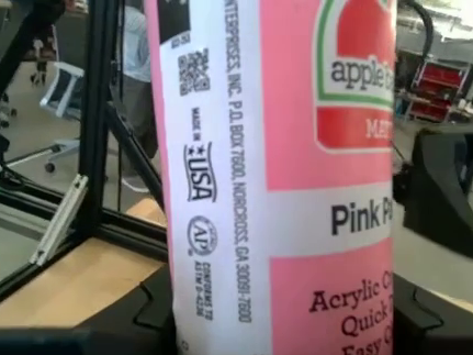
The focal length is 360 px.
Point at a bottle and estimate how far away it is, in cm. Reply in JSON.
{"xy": [273, 69], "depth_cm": 5.1}
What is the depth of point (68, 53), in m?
2.407
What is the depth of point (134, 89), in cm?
209.0
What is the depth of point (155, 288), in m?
0.073
